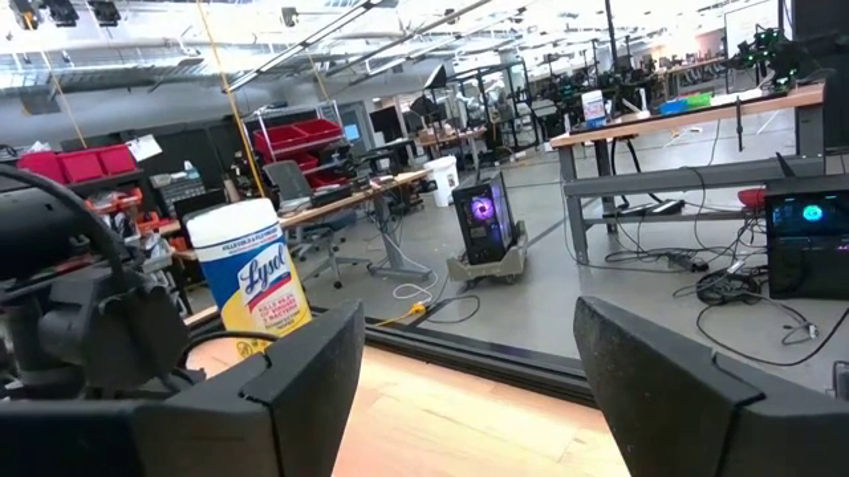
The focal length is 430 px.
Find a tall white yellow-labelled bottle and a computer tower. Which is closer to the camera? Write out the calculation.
Tall white yellow-labelled bottle: pixel (236, 236), depth ≈ 50.3 cm
Computer tower: pixel (482, 203), depth ≈ 250.7 cm
Comparison: 50.3 < 250.7
Closer: tall white yellow-labelled bottle
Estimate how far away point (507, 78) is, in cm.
474.1
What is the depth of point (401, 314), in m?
2.572
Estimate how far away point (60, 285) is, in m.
0.268
